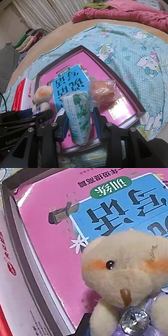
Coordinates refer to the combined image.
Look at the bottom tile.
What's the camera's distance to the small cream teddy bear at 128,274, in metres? 0.095 metres
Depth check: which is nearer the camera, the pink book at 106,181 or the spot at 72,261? the spot at 72,261
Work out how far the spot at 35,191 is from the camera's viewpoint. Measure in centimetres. 22.6 centimetres
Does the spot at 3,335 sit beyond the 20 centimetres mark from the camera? no
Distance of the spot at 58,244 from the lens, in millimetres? 195 millimetres
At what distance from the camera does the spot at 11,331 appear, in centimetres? 9.6 centimetres
